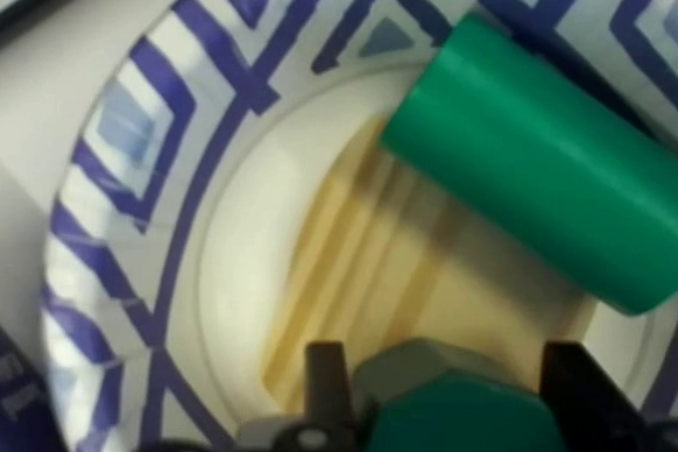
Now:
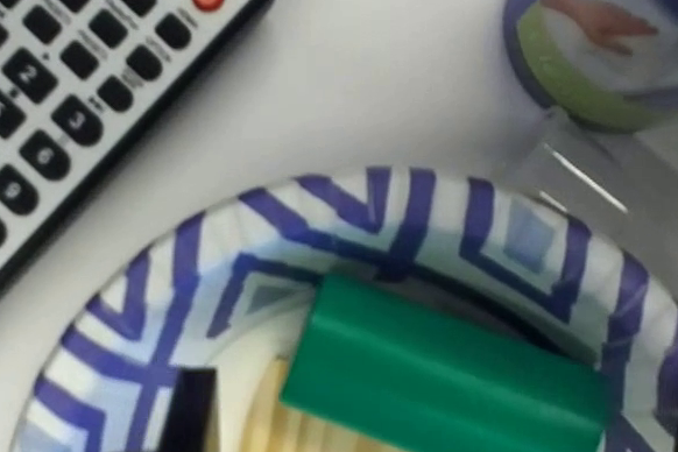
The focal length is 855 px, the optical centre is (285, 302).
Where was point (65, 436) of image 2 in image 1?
[153, 109]
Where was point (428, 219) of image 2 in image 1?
out of view
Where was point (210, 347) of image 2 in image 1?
[312, 84]
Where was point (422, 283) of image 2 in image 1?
[550, 64]
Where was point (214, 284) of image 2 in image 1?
out of view
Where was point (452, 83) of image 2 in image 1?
out of view
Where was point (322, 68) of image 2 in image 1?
out of view
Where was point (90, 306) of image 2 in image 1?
out of view
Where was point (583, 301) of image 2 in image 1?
out of view
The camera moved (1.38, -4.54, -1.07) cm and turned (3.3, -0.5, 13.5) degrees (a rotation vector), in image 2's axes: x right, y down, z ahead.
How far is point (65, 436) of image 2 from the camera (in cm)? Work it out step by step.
Match in image 1: (153, 109)
Lens distortion: small
Corrected for the turn = (153, 109) rotated by (-3.3, 0.5, -13.5) degrees = (127, 195)
Shift in y = 195 − 436 = -241 px
Pixels from centre = 195 − 302 = -107 px
Depth = (focal length × move down − pixels from centre × move ahead) / shift = (855 × (-4.54) − (-107) × (-1.07)) / (-241) = (-3881.7 − 114.49) / (-241) = -3996.19 / (-241) = 16.6 cm
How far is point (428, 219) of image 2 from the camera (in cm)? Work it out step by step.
Match in image 1: out of view, so can't triangulate
Depth ≈ 16.4 cm
